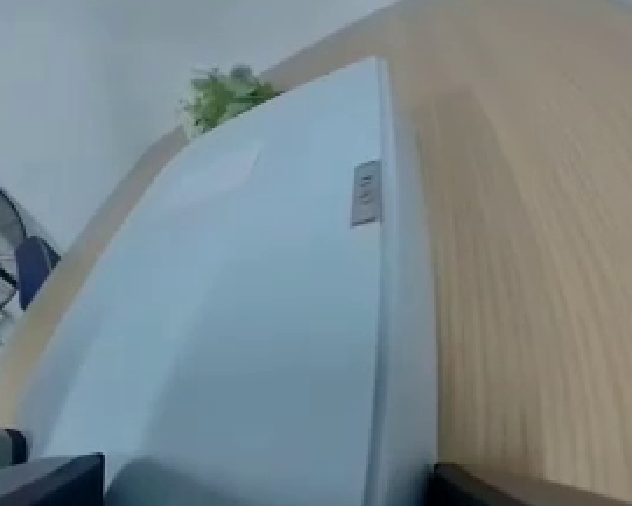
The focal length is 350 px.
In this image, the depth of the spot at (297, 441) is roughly 7.0 cm.
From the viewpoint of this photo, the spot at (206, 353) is 9.8 cm away.
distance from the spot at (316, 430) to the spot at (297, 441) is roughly 0.5 cm
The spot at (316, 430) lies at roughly 7.1 cm from the camera.
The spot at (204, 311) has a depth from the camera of 10.8 cm.
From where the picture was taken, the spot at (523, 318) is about 13.2 cm away.
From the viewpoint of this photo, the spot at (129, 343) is 11.3 cm away.
